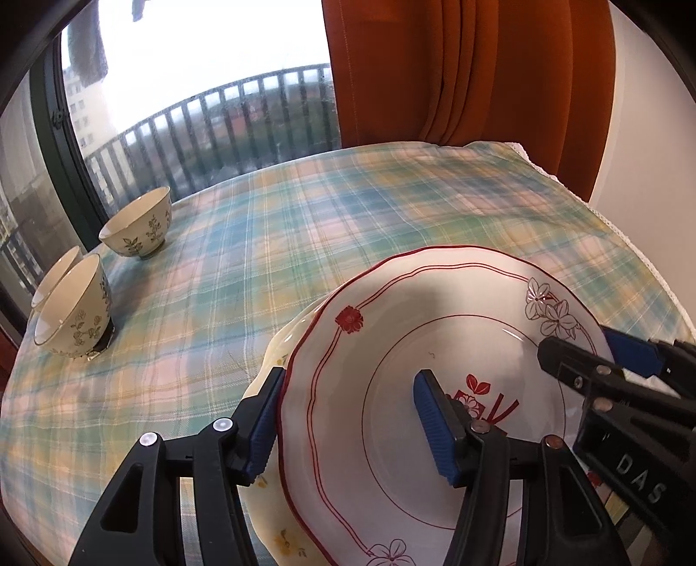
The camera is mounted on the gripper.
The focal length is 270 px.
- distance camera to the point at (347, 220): 29.1 centimeters
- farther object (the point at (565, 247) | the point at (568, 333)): The point at (565, 247)
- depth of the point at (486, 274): 14.0 centimeters
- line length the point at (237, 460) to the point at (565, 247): 35.7 centimeters
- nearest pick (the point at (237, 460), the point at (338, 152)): The point at (237, 460)
